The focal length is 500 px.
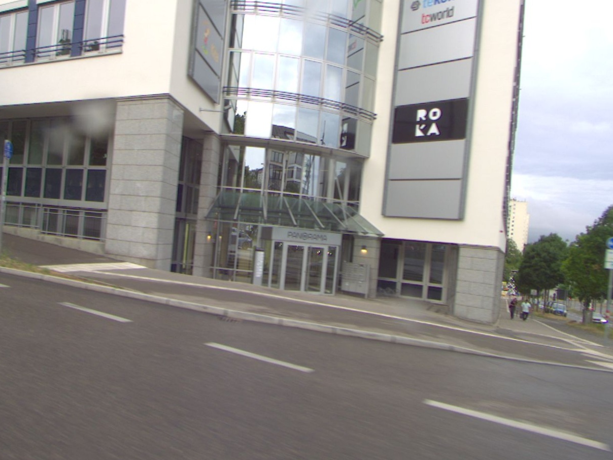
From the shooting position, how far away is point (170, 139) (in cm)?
1532

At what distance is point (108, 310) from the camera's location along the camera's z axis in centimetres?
813

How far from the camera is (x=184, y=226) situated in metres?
22.8

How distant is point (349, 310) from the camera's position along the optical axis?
13525 mm

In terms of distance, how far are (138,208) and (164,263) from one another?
6.11ft

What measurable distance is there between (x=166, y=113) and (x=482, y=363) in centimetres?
1097

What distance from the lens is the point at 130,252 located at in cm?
1533

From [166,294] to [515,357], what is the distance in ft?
24.4

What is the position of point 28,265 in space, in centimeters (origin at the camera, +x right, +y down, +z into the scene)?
(-661, 81, 1123)

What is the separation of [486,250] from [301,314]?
38.5 ft

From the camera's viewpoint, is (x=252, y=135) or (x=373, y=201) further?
(x=373, y=201)

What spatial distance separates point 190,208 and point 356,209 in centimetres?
785

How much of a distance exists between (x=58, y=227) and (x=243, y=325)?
13980 millimetres

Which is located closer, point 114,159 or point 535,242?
point 114,159

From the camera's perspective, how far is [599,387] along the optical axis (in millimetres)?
8610

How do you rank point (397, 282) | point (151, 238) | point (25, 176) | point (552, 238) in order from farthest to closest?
point (552, 238) → point (397, 282) → point (25, 176) → point (151, 238)

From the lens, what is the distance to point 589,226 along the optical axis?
1812 inches

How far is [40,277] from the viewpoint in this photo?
10.0m

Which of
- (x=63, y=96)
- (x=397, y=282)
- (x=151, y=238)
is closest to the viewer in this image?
(x=151, y=238)

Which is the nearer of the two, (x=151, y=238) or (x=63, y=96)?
(x=151, y=238)

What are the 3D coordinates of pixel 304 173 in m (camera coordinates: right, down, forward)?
(-0.15, -2.44, 22.89)

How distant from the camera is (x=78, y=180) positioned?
62.7ft

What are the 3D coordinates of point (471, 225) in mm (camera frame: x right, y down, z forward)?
(6462, -172, 20778)
